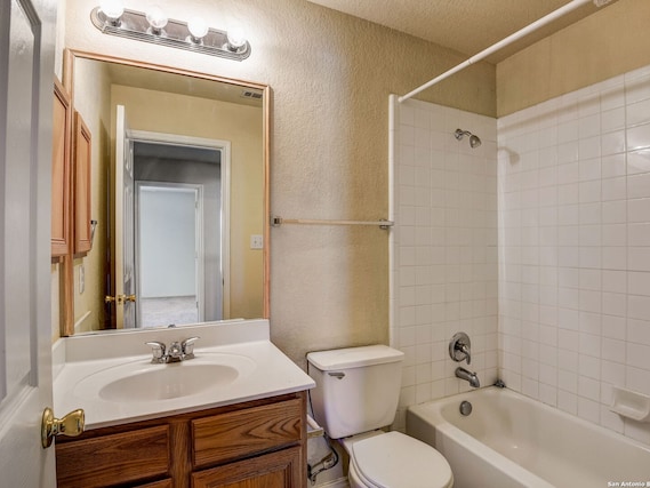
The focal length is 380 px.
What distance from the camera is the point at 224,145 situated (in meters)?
1.66

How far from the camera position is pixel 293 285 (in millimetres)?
1768

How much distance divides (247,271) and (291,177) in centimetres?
47

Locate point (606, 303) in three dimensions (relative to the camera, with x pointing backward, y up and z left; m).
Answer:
(-1.77, -0.29, -1.35)

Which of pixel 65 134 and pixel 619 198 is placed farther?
pixel 619 198

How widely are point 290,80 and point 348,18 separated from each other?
0.48 meters

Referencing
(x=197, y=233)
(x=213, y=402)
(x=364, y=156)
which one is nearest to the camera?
(x=213, y=402)

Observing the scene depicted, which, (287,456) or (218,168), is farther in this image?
(218,168)

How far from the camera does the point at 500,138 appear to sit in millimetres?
2337

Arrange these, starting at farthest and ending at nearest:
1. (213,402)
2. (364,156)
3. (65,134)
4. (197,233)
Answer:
(364,156) → (197,233) → (65,134) → (213,402)

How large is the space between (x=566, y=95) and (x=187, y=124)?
190cm

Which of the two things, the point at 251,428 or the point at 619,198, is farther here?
the point at 619,198

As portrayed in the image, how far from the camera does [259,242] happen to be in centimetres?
169

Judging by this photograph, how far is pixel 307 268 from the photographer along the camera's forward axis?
180 cm

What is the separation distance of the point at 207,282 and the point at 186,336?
0.23 metres

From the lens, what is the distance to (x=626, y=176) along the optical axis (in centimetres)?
169

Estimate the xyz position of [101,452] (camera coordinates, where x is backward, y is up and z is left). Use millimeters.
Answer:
(-1000, -533, 573)

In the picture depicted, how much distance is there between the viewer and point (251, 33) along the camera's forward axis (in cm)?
168

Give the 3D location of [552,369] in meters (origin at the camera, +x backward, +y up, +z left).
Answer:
(-2.01, -0.68, -1.23)

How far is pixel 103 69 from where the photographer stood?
1.48m

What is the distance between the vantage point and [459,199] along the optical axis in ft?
7.22

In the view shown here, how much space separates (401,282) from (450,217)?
504mm

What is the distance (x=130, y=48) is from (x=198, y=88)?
0.88 ft
